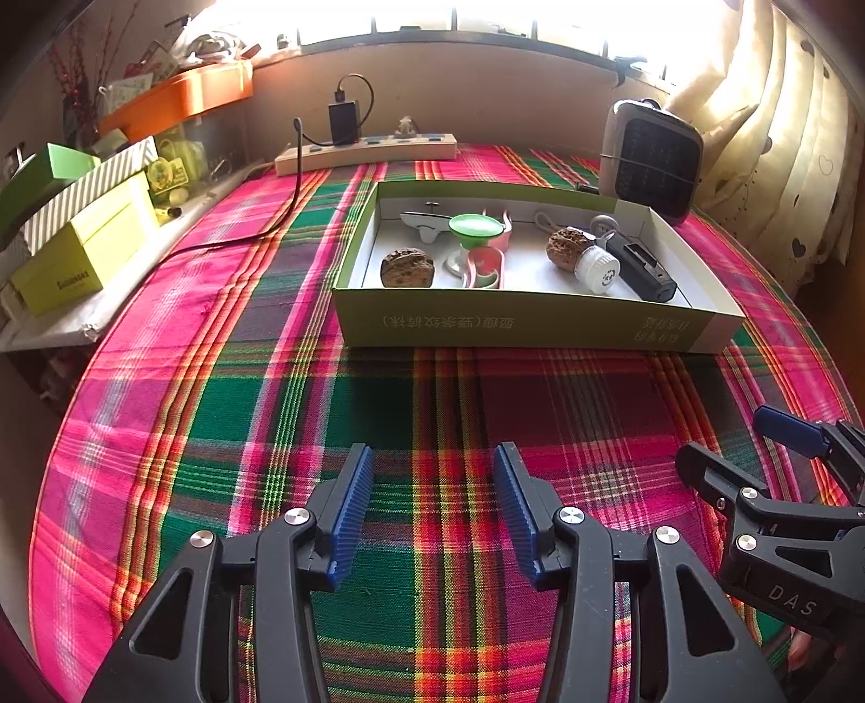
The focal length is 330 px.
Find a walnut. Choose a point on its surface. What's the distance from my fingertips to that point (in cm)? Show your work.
Where the fingertips would meet: pixel (432, 454), depth ≈ 13.1 cm
Walnut: pixel (404, 267), depth ≈ 17.1 cm
Forward = object depth - fingertip depth = 17.1 - 13.1 = 4.0 cm
Right of the fingertips ≈ -1.5 cm
Down from the fingertips ≈ -8.8 cm
Total distance = √(forward² + right² + down²) = √(4.0² + (-1.5)² + (-8.8)²) = 9.8 cm
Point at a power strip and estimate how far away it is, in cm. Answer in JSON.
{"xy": [425, 147], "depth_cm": 37.1}
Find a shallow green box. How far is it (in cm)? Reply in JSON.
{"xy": [377, 316], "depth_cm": 14.6}
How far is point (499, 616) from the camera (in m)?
0.088
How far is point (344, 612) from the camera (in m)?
0.089
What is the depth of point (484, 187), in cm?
23.3
